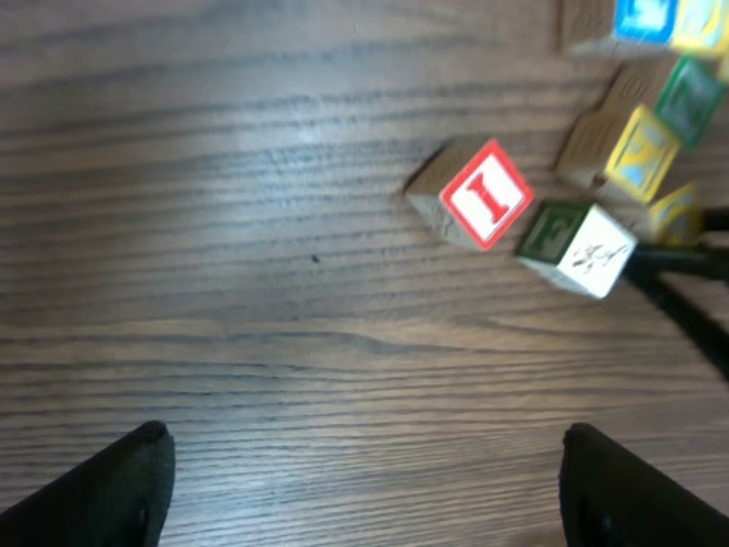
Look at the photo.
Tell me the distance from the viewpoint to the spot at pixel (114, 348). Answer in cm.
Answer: I'd estimate 18 centimeters.
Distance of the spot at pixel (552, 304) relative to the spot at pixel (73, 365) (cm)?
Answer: About 21 centimeters apart.
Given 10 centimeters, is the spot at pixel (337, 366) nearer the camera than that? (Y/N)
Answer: N
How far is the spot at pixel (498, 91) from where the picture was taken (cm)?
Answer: It's about 21 centimeters away.
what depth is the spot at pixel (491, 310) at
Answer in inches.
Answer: 9 inches, roughly.
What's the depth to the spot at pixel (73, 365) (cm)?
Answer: Close to 17 centimeters.
